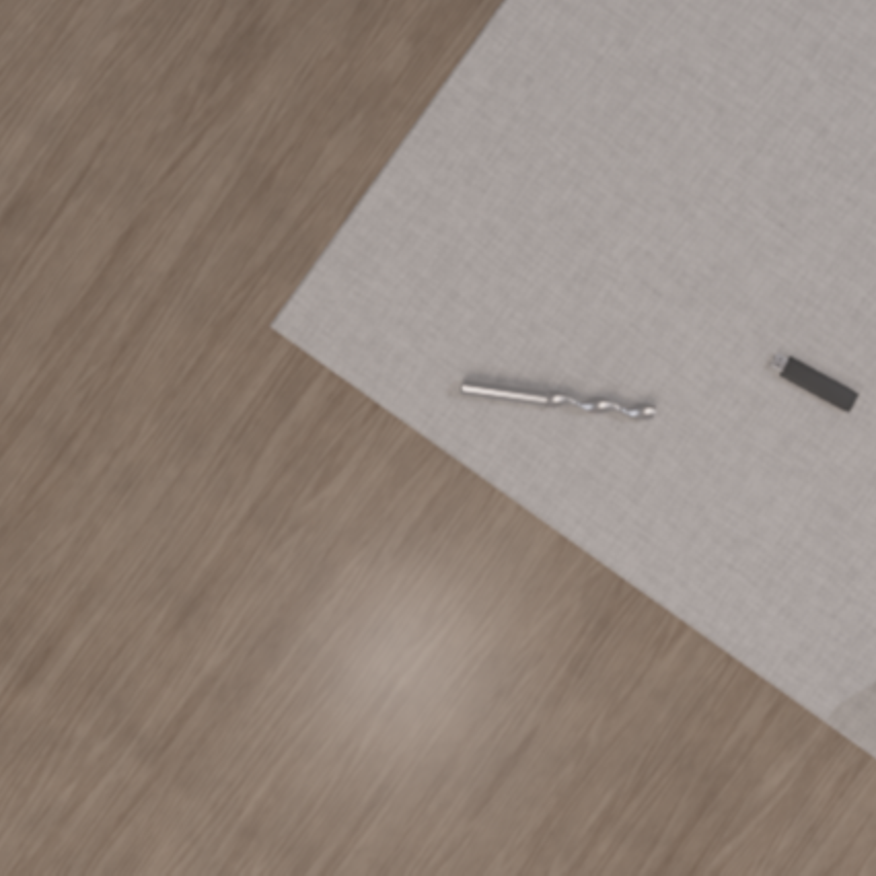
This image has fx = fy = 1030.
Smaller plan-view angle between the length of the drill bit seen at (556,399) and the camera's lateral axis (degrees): 8°
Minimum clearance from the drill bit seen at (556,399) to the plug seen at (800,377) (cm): 6.4 cm
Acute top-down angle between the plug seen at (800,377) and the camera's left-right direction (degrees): 29°
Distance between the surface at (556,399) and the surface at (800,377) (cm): 12.8 cm
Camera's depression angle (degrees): 85°
